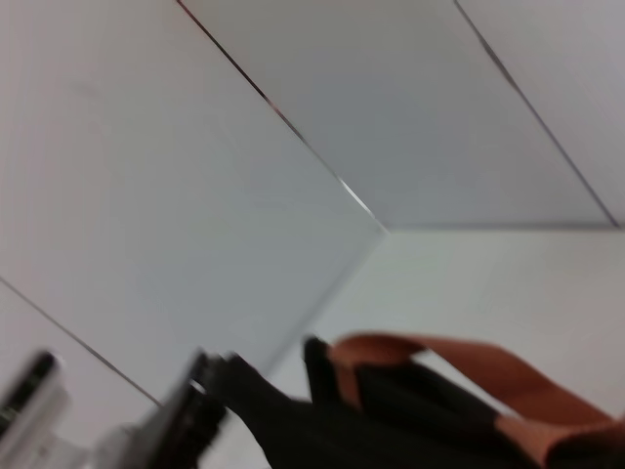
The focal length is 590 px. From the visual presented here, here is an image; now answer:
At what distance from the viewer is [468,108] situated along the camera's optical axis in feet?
1.931

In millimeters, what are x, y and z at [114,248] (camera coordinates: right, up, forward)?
(-267, -17, 777)

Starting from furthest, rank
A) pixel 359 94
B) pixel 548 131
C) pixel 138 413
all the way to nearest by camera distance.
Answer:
pixel 138 413
pixel 359 94
pixel 548 131

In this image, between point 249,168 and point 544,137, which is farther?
point 249,168

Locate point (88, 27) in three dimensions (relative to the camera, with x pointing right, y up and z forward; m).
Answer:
(-0.294, 0.265, 0.760)

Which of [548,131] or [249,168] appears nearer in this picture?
[548,131]

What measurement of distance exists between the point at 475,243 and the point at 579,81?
301 millimetres

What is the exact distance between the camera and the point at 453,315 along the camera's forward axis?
2.170 feet

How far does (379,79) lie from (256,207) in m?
0.296

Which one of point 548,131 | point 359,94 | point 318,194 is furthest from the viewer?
point 318,194

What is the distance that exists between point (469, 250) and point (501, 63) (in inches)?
11.24

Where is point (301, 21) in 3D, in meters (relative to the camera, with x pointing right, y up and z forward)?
(-0.020, 0.238, 0.658)

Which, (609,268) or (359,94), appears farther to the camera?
(359,94)

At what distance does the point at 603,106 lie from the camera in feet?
1.570

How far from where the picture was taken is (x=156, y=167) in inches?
31.45

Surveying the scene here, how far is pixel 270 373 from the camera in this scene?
869 mm

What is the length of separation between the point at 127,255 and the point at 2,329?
6.64 inches

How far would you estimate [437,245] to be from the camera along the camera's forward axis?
816 millimetres

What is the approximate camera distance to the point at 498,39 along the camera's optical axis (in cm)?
49.6

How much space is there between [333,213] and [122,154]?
0.318 m

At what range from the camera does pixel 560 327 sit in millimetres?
533

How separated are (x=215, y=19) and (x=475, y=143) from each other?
1.278 ft

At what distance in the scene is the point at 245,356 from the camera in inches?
33.60
